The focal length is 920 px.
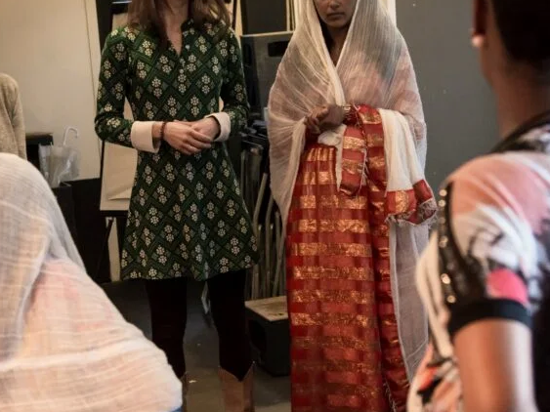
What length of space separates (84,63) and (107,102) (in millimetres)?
2590

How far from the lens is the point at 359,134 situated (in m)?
2.49

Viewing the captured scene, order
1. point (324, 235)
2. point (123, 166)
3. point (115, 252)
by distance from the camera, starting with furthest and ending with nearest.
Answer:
point (115, 252), point (123, 166), point (324, 235)

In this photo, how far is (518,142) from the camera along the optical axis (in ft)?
2.64

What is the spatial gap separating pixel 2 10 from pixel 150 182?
9.04ft

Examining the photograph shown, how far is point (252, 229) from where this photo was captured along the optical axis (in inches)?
102

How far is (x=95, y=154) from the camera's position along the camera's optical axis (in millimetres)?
5112

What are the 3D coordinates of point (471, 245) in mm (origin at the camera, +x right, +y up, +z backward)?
(165, -33, -771)

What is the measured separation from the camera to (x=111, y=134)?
98.4 inches

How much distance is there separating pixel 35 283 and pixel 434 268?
2.39ft

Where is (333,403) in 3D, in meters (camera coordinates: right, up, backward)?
(0.16, -0.55, -2.54)

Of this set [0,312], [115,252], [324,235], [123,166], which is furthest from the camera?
[115,252]

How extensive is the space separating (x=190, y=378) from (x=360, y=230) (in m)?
1.43

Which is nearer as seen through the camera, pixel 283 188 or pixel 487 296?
pixel 487 296

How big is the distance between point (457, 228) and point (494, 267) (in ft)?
0.16

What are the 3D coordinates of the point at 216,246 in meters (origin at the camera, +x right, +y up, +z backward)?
(-0.16, -0.11, -2.53)

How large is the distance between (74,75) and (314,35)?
2.74 metres

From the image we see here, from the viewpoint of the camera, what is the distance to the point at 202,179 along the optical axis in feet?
8.30

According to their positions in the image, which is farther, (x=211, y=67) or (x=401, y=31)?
(x=401, y=31)

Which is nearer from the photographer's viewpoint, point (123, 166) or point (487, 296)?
point (487, 296)

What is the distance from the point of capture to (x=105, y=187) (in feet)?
13.2

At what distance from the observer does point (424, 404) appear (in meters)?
0.89

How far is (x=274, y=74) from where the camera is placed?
4.32 metres
